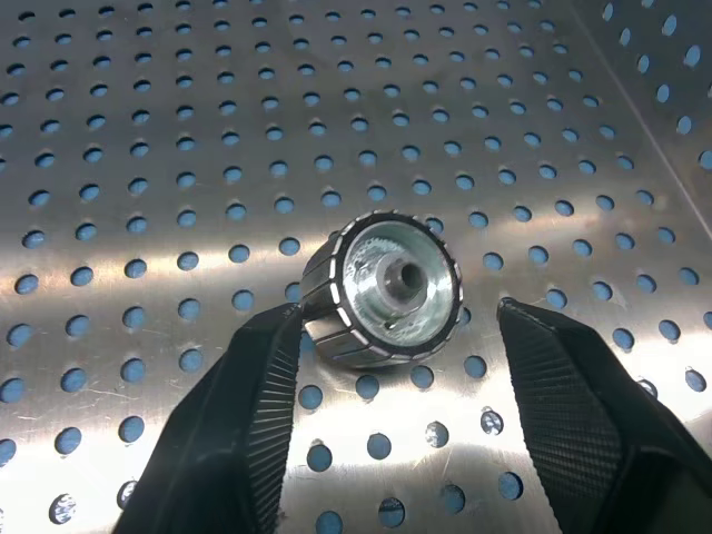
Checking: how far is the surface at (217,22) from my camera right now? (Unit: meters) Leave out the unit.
0.239
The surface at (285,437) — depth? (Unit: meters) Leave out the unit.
0.078
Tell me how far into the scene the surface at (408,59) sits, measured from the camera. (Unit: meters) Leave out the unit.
0.234
